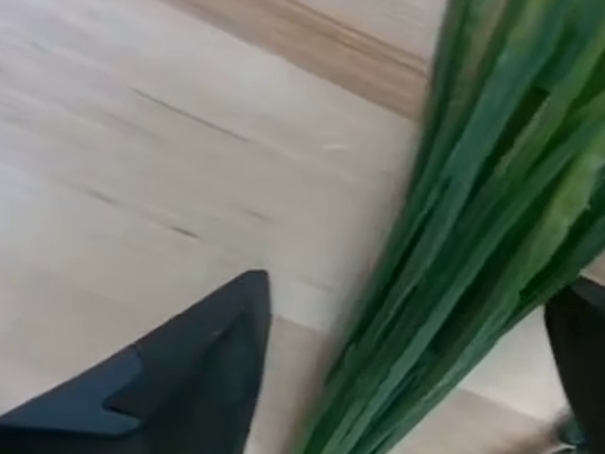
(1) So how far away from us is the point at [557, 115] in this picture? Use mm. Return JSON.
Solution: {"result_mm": 92}
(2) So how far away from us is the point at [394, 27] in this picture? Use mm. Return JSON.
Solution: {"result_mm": 95}
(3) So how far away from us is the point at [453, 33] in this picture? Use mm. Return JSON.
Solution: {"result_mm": 94}
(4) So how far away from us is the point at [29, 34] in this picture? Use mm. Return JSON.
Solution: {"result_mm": 98}
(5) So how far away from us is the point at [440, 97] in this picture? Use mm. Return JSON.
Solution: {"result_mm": 97}
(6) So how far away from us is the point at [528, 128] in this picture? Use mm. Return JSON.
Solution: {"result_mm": 93}
